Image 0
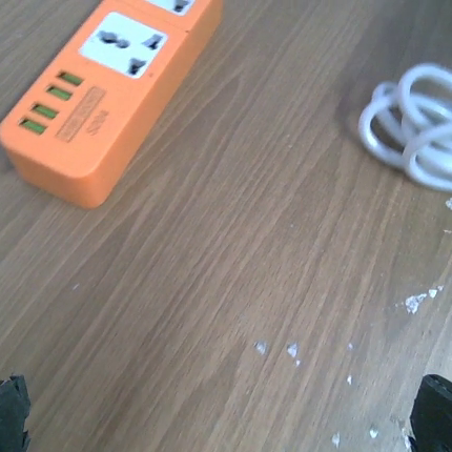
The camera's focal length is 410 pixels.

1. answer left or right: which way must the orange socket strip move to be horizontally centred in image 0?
right
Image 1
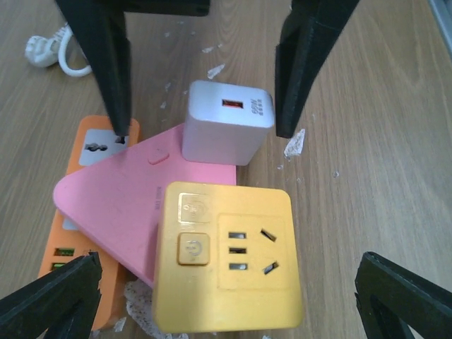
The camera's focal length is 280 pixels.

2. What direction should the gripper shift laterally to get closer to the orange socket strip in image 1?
left
